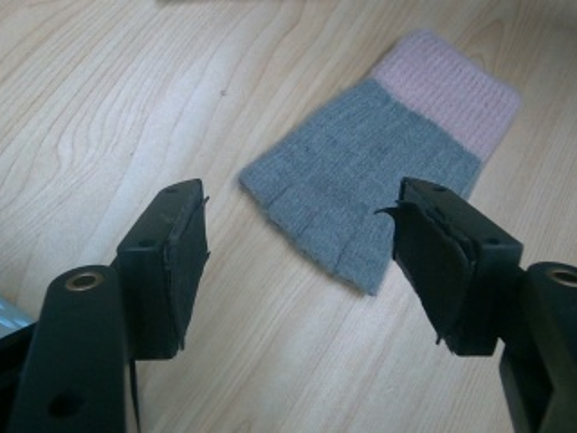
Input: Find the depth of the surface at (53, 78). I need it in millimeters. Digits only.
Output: 209
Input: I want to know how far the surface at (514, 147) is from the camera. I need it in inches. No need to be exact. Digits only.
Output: 10
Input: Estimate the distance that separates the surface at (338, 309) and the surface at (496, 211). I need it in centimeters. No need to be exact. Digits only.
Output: 11
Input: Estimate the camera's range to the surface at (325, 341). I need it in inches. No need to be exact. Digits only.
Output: 8
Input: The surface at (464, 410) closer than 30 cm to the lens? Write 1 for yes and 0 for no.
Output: 1
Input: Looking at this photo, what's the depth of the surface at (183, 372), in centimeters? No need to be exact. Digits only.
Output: 18
